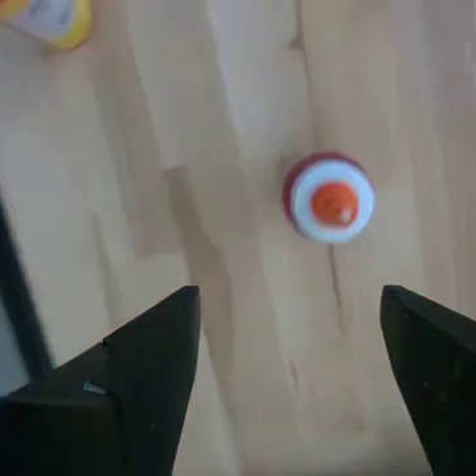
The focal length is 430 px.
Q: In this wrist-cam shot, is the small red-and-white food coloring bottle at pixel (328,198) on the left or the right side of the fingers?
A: Right
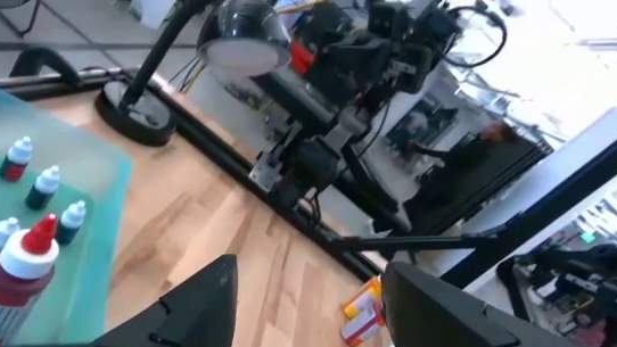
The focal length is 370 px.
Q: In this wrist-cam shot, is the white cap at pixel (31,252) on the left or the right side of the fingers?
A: Left
